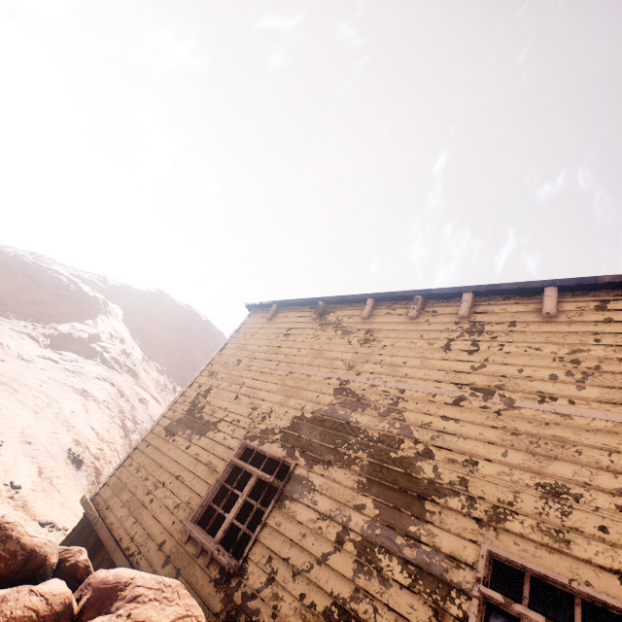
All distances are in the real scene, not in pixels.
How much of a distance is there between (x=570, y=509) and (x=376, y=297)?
4553 millimetres

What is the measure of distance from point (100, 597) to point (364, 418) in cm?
354

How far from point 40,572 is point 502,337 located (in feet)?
18.5

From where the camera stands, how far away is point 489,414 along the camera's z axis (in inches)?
156

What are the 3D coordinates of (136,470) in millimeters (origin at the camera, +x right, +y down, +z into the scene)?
(-3743, 3430, 6672)

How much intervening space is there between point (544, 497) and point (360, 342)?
11.9 feet

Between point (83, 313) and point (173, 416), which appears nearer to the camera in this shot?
point (173, 416)

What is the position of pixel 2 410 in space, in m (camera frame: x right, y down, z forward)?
(-10.26, 3.31, 10.34)

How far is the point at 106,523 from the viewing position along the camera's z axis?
5.89 metres

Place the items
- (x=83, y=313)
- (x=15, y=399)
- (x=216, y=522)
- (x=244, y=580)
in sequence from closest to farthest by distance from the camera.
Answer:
(x=244, y=580) → (x=216, y=522) → (x=15, y=399) → (x=83, y=313)

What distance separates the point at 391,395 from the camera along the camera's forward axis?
4.94 meters

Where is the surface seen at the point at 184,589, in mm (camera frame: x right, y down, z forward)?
(-1021, 2242, 2504)

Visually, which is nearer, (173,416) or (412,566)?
(412,566)

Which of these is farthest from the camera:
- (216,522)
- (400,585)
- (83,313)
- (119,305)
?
(119,305)

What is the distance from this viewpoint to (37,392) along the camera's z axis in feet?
44.6

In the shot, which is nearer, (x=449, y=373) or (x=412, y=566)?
(x=412, y=566)

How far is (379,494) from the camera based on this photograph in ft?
12.7

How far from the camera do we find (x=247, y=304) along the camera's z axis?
1003 cm

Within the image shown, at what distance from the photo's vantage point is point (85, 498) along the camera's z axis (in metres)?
6.66

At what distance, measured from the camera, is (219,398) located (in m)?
7.18

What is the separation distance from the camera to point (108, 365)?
23.3 metres

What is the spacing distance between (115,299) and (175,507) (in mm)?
42964

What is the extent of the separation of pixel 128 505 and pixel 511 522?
6.40 metres
